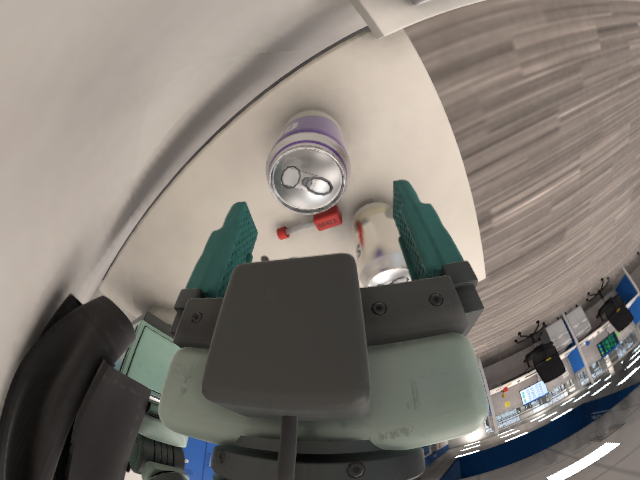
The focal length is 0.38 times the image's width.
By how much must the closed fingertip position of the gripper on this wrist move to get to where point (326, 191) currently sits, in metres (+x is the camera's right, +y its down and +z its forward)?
(0.004, -0.015, 0.019)

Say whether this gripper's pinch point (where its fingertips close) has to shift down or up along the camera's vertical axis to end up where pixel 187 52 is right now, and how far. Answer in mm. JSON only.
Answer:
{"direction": "up", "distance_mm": 91}

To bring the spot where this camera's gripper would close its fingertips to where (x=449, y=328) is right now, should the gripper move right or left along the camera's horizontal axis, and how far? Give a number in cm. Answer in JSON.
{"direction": "right", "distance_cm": 3.5}

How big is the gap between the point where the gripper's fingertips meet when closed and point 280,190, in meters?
0.038

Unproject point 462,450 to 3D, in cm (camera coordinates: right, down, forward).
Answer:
(806.4, 1191.1, 825.8)

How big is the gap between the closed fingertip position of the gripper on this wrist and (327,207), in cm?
2.6

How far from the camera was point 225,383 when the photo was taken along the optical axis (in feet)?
0.117

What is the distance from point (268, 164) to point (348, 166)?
5.9 centimetres

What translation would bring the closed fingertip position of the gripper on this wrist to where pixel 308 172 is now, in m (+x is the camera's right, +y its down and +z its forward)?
(-0.009, -0.026, 0.009)

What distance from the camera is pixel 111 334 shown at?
0.201m

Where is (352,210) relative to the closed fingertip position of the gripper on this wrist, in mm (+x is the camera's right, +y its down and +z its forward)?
(44, -19, 172)

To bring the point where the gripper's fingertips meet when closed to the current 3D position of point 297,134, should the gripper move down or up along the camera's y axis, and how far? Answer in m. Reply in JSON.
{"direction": "up", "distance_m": 0.053}

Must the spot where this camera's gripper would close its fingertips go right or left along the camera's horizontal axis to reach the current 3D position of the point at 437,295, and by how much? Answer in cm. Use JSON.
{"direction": "right", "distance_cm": 3.5}

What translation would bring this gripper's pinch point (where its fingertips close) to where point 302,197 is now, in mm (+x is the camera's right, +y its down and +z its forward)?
(-14, -11, 22)

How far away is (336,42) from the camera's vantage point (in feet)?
2.428

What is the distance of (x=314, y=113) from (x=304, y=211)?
104 mm

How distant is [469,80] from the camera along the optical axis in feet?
2.822

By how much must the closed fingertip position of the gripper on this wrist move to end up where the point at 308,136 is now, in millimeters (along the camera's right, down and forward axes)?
(-8, -50, 0)

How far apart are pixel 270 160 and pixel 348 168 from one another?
5.7 centimetres

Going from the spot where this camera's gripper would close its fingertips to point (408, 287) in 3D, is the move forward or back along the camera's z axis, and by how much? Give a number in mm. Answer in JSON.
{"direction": "back", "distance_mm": 86}
